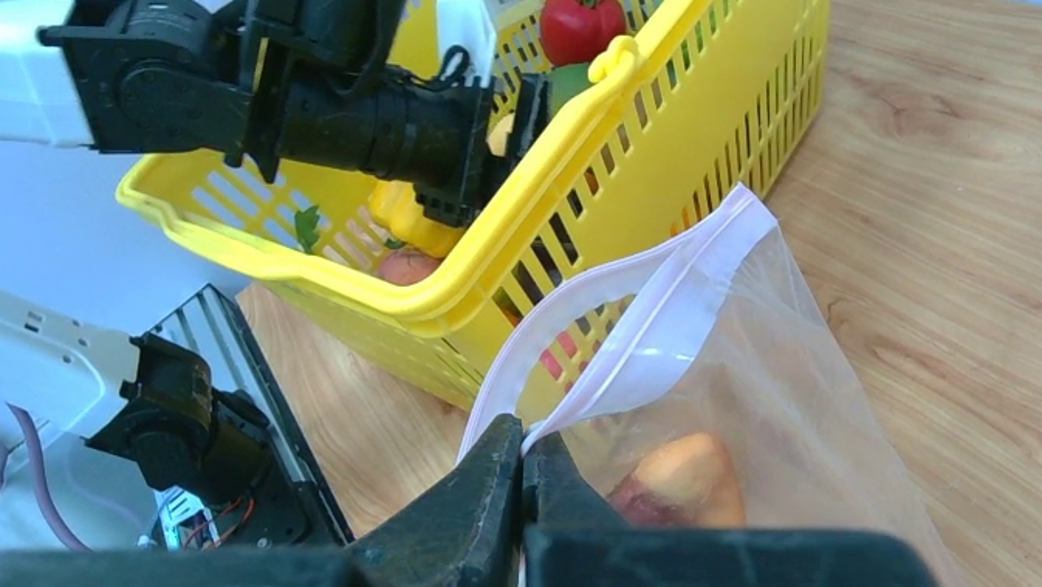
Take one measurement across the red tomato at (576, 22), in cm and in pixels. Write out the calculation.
Real span: about 7.5 cm
Opposite edges: (540, 28), (624, 16)
Span in pixels = sqrt((624 - 540)^2 + (28 - 16)^2) = 85 px
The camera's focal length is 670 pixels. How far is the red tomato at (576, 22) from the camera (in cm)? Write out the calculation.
Distance from the camera = focal length * real span / span in pixels = 670 * 7.5 / 85 = 59.1 cm
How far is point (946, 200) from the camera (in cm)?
47.6
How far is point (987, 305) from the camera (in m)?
0.420
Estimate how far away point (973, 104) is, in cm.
51.6
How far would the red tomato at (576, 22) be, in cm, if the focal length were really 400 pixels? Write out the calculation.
Distance from the camera = focal length * real span / span in pixels = 400 * 7.5 / 85 = 35.3 cm
